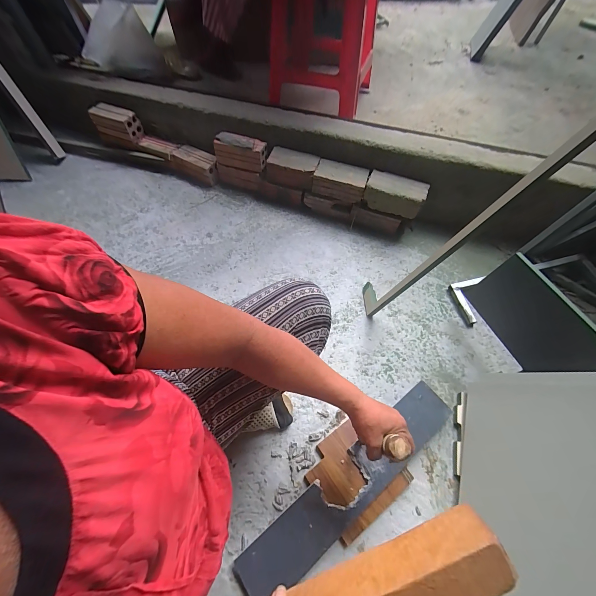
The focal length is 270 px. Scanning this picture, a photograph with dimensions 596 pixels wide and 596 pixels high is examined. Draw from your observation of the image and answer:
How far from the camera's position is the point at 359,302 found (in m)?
0.807

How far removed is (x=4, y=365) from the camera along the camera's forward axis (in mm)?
136

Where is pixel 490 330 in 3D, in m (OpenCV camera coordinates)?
(0.546, 0.091, 0.765)

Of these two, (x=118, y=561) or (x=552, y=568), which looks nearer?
(x=118, y=561)

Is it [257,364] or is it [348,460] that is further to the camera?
[348,460]

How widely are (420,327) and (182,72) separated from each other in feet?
4.652

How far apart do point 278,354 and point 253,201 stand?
817 mm

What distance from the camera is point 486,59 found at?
128.4cm

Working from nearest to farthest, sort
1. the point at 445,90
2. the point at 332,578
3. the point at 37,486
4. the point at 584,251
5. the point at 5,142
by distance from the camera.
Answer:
the point at 37,486
the point at 332,578
the point at 584,251
the point at 5,142
the point at 445,90

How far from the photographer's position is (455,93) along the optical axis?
1114 millimetres

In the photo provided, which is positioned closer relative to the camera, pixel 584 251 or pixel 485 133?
pixel 584 251

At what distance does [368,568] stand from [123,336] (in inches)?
13.14

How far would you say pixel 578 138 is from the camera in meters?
0.354

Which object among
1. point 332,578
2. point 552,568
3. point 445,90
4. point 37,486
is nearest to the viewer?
point 37,486

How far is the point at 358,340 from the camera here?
29.36 inches

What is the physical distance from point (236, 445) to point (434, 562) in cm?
45.2

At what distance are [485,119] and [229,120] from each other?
94.0 centimetres

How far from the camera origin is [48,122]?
1069 millimetres

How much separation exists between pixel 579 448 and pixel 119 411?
70.5cm

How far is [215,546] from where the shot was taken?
0.992ft

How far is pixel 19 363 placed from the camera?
140 millimetres

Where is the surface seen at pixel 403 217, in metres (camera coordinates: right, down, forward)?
(0.345, -0.265, 0.884)

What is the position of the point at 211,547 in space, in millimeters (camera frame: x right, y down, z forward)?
(-96, 278, 300)
